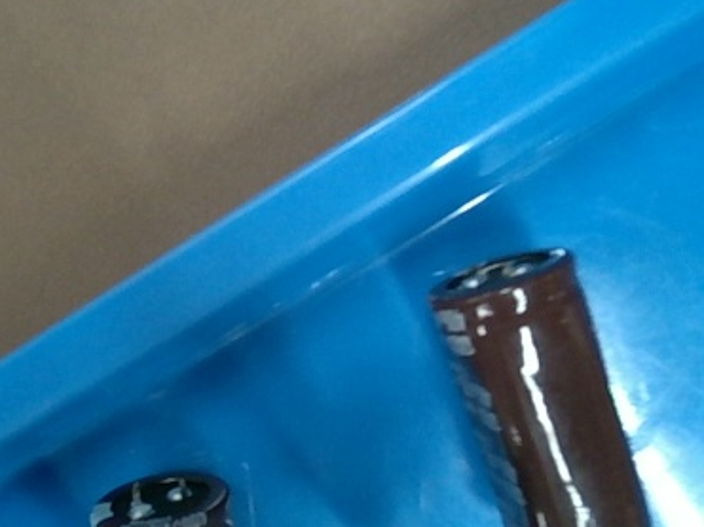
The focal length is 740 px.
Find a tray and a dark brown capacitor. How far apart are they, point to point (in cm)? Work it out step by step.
Tray: at (689, 127), depth ≈ 15.3 cm
Dark brown capacitor: at (513, 317), depth ≈ 13.7 cm
Offset across the image ≈ 5.8 cm
Depth offset = 15.3 − 13.7 = 1.6 cm
Total distance = √(offset across the image² + depth offset²) = √(5.8² + 1.6²) = 6.0 cm
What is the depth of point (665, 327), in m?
0.16
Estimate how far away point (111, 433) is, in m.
0.17
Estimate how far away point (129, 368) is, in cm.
14.5
